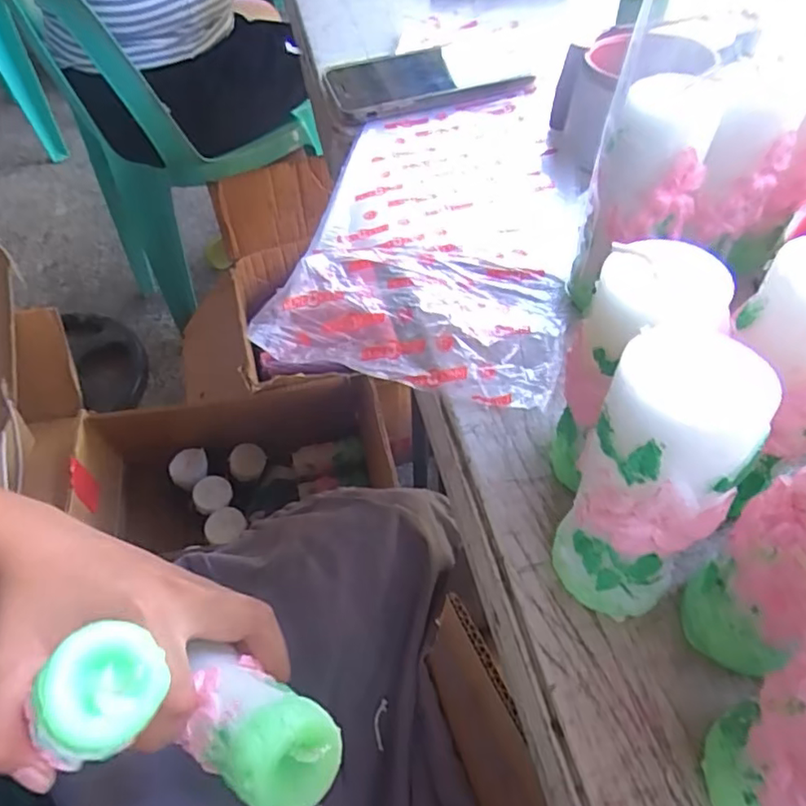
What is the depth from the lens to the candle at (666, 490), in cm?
19.2
